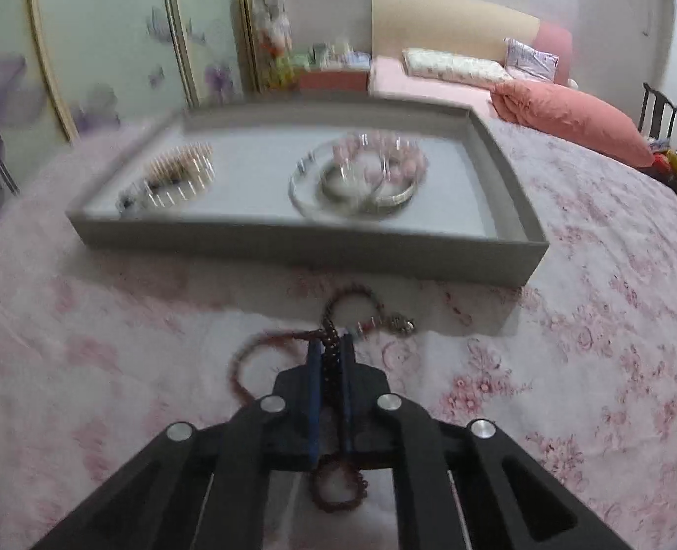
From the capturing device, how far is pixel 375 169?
8.29 inches

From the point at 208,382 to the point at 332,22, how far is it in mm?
2274

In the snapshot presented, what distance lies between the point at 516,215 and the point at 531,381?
10.3 cm

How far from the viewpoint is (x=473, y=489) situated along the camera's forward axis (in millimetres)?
55

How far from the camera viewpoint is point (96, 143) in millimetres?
362

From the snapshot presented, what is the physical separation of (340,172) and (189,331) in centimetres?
14.8

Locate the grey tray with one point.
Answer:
(282, 250)

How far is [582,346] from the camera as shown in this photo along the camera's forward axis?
127 millimetres

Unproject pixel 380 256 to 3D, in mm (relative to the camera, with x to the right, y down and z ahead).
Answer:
(21, -9, 150)

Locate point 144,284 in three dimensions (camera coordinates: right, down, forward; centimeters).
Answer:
(-12.2, 0.6, 16.4)

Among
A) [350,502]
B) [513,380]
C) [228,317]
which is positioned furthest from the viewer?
[228,317]

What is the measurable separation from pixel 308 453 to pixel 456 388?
0.084m

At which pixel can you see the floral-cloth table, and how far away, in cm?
(577, 343), 12.9 cm

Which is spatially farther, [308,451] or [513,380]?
[513,380]

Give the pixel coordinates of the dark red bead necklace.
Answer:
(253,358)

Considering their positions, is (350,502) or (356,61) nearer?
(350,502)

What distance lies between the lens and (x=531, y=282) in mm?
158

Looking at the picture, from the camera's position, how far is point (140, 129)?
1.181 feet

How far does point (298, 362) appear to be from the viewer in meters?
0.133

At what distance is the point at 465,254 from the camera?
0.140 meters
